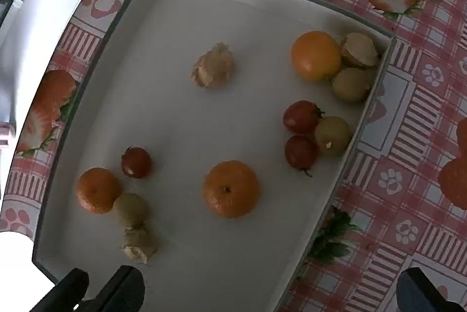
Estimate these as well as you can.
From the camera's view, relative to the tomato located at column 302, row 115, the tray located at column 217, row 279 is on the left.
For the tray located at column 217, row 279 versus the tomato located at column 302, row 115 in the camera frame, the vertical direction is down.
